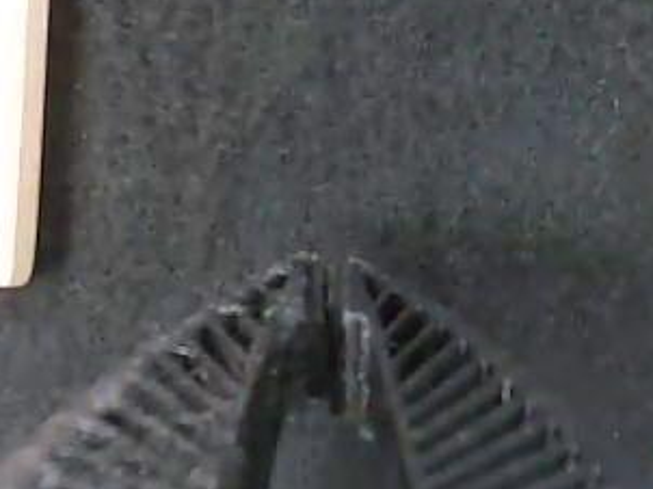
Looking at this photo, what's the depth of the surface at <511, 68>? 16 cm.
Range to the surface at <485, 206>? 16 cm.
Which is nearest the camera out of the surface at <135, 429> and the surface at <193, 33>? The surface at <135, 429>.
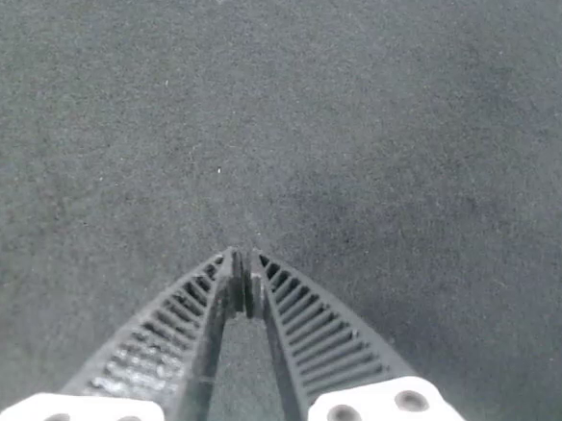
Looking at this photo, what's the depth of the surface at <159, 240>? 17 cm.
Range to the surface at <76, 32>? 20 cm.
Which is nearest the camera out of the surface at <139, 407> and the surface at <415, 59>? The surface at <139, 407>.
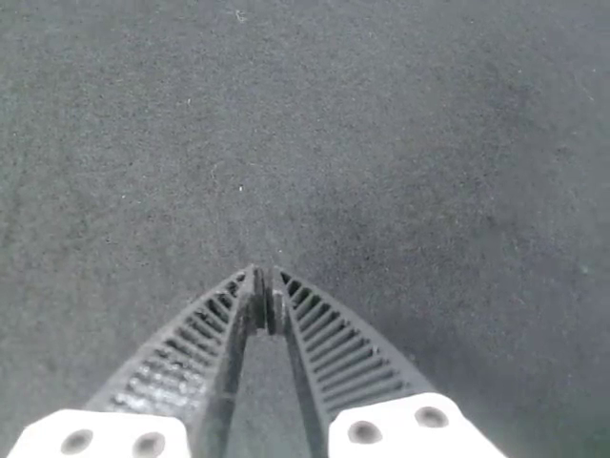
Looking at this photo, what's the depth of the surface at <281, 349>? 16 cm.
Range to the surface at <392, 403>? 8 cm.
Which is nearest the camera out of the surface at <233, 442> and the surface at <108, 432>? The surface at <108, 432>.
